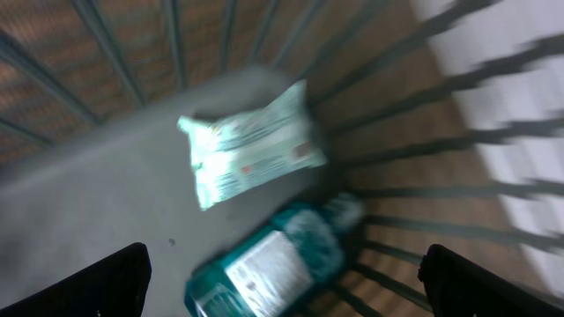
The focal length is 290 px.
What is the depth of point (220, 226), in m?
0.267
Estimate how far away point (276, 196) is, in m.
0.284
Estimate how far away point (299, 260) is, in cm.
25.7
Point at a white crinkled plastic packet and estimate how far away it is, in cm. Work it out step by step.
Pixel: (253, 146)
Edges: (191, 164), (311, 127)
Span in the image = √((311 − 191)² + (164 − 127)²) = 126 px
True span ≈ 12.0 cm
Distance = focal length × true span / span in the image = 290 × 12.0 / 126 = 27.6 cm
